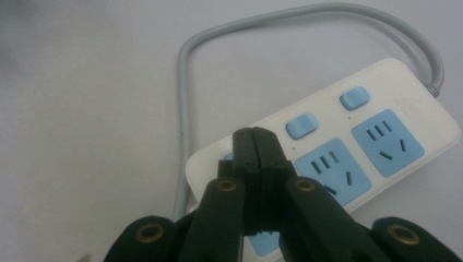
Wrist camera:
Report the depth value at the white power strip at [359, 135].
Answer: 14.5 cm
